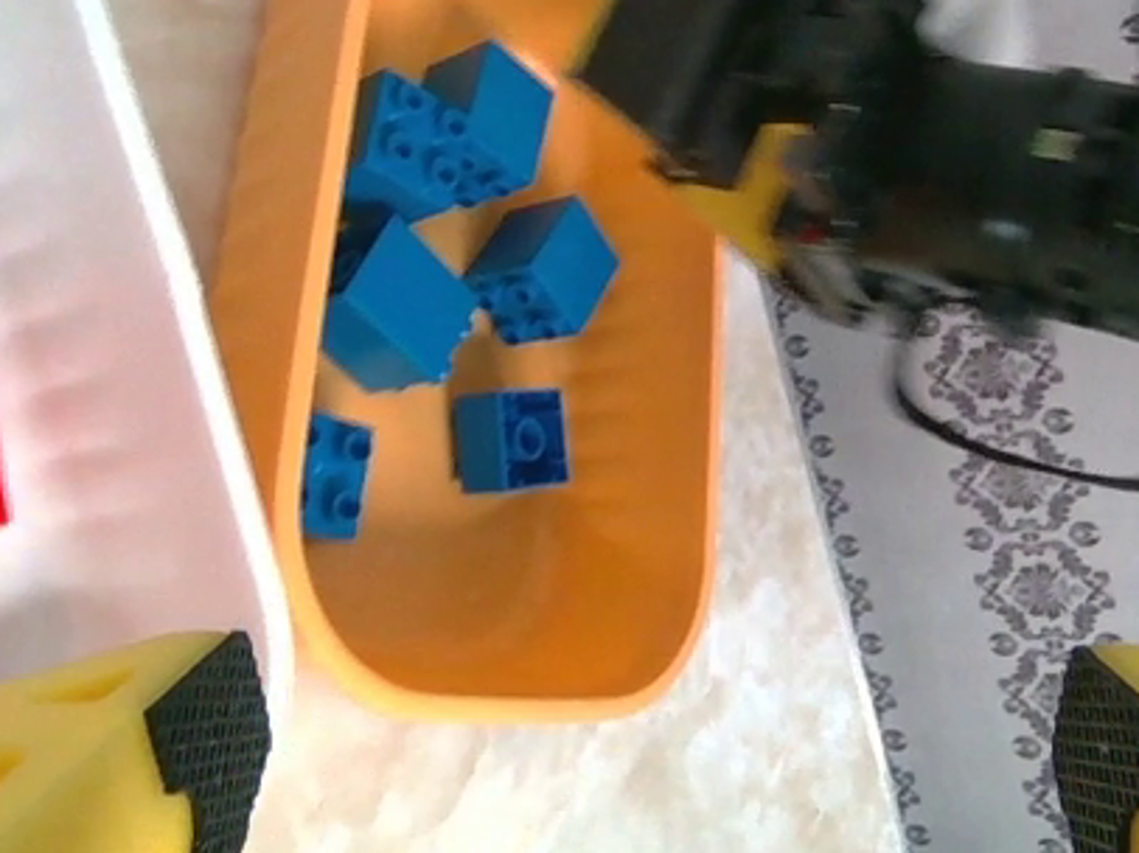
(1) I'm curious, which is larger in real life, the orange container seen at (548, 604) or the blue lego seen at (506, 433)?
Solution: The orange container
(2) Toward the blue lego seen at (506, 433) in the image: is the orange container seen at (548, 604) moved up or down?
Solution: Up
